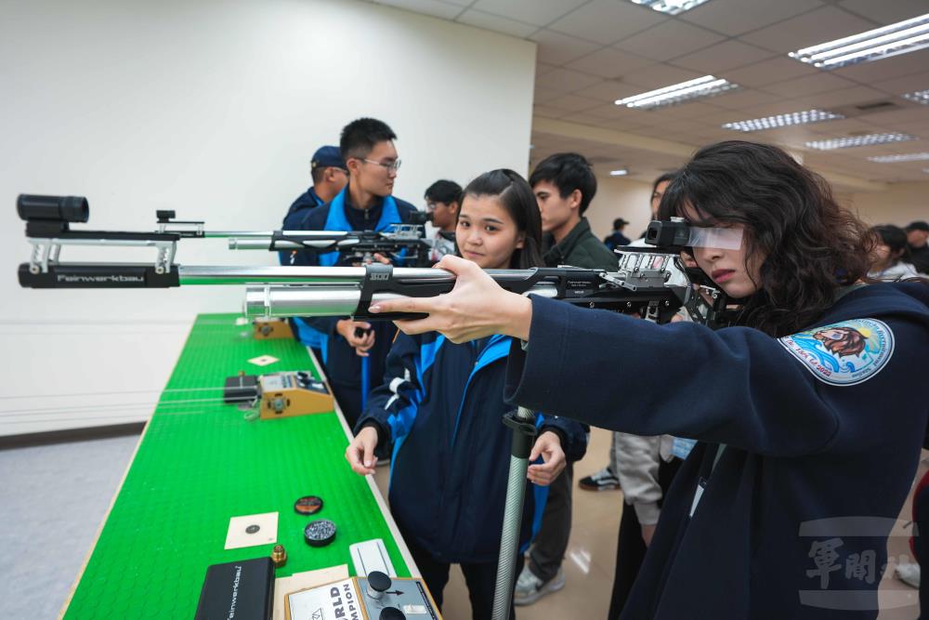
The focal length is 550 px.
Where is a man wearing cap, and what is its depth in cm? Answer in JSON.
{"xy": [321, 185], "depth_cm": 265.5}
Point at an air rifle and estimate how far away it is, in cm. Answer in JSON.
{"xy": [357, 284], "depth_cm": 76.0}
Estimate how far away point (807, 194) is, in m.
0.81
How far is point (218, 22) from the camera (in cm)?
268.9
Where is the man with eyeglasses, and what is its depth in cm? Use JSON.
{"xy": [355, 213], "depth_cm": 217.1}
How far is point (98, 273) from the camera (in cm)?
69.1
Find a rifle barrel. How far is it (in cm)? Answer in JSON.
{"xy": [294, 274], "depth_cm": 73.6}
